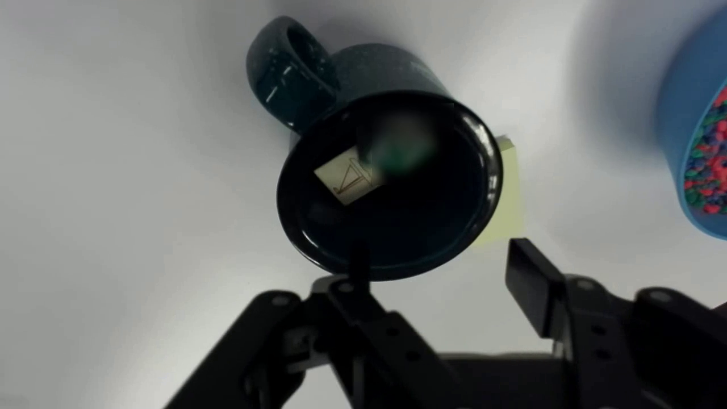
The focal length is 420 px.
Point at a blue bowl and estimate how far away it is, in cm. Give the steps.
Position in the image: (679, 116)
Endpoints: (690, 33), (690, 221)
Size in the image = 221 - 33 = 188 px
Physical size ~ 11.9 cm
Depth = focal length * physical size / size in the image = 420 * 11.9 / 188 = 26.6 cm
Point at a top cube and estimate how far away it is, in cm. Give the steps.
Position in the image: (345, 178)
Endpoints: (331, 192), (362, 163)
Size in the image = sqrt((362 - 331)**2 + (192 - 163)**2) = 42 px
Physical size ~ 2.5 cm
Depth = focal length * physical size / size in the image = 420 * 2.5 / 42 = 25.0 cm
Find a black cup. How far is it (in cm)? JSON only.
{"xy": [408, 227], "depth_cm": 22.9}
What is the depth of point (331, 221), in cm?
22.8
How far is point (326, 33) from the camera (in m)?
0.236
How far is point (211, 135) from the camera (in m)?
0.264
